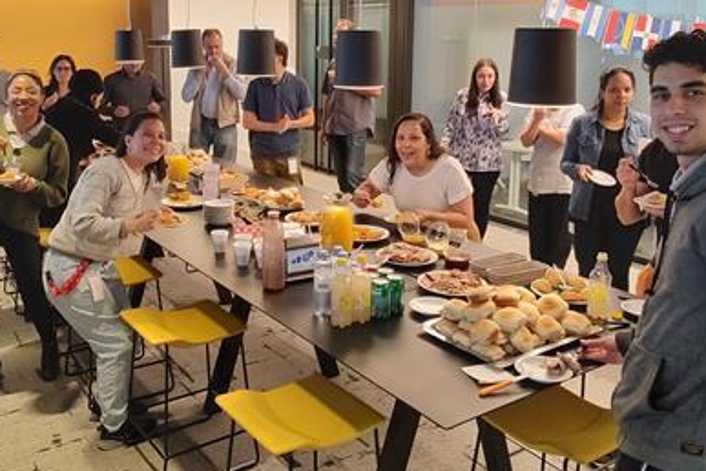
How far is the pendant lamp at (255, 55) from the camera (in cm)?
469.9
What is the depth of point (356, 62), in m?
3.811
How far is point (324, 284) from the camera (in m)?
2.492
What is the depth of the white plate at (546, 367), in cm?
206.6
